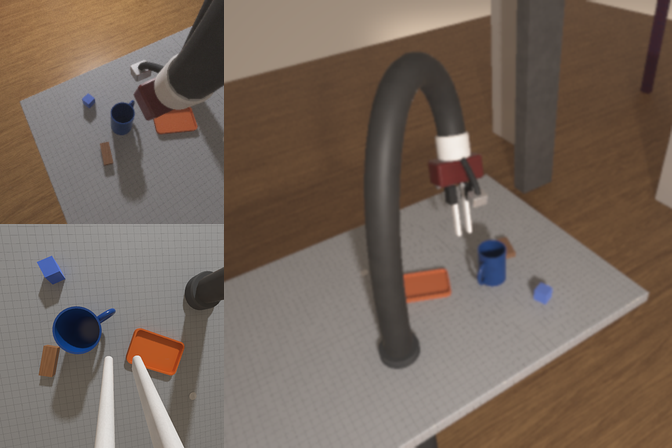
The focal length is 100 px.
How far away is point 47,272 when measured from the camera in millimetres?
194

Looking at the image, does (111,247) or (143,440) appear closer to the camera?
(111,247)

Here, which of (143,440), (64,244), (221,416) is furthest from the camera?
(221,416)

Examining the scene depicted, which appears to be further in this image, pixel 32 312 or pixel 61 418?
pixel 61 418

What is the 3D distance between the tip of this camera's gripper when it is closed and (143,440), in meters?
0.313

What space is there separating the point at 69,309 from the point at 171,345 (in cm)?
25.2

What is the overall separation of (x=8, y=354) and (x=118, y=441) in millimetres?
345

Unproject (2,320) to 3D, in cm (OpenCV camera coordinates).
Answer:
(-23.9, -3.3, 22.0)

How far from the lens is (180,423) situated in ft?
0.919

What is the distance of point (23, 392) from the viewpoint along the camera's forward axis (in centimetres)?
23.4

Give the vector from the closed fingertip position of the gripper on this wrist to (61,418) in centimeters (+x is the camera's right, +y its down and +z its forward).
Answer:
(-13.5, 17.5, 14.2)

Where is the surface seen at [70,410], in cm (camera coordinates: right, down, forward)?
(-10.3, 18.3, 24.7)

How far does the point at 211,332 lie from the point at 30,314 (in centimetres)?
45.6

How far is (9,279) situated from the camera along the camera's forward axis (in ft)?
0.708

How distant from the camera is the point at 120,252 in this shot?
235 mm

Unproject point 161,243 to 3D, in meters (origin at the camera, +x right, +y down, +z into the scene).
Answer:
(0.120, -0.223, 0.243)

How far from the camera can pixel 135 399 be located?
0.262 m

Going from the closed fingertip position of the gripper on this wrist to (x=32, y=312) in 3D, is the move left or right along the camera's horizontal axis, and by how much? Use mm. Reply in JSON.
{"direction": "left", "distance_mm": 189}

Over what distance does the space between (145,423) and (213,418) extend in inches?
8.14

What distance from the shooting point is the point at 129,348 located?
24.3 centimetres

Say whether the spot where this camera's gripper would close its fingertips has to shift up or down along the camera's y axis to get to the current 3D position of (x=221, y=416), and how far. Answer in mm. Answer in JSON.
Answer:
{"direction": "down", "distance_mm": 206}

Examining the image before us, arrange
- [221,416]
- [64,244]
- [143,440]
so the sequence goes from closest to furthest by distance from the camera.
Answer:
[64,244] < [143,440] < [221,416]

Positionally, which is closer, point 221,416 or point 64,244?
point 64,244

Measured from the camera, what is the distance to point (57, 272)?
7.71 inches

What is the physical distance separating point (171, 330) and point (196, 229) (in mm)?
256

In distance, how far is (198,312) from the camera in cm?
26.4

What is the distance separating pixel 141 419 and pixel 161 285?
351 millimetres
